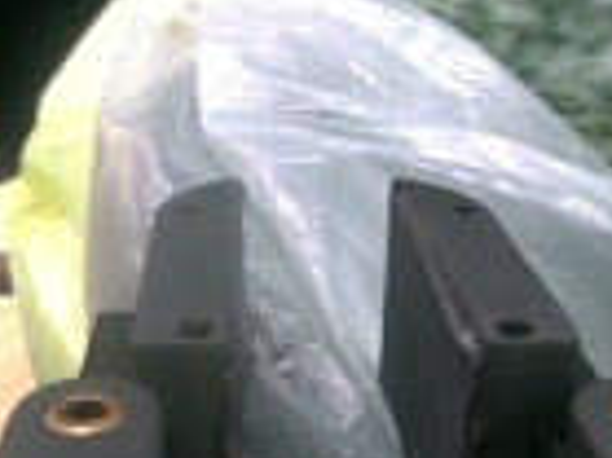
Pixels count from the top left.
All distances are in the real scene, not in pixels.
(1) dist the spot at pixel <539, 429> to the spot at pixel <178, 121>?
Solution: 100 mm
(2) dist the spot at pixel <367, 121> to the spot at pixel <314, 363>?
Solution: 60 mm
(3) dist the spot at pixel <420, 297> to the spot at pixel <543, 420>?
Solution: 18 mm
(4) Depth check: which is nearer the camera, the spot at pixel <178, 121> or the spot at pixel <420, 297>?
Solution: the spot at pixel <420, 297>
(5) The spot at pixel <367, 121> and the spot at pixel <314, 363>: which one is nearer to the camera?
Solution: the spot at pixel <314, 363>
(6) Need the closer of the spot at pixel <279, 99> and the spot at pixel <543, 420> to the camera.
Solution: the spot at pixel <543, 420>
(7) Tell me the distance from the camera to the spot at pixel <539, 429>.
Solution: 82 mm
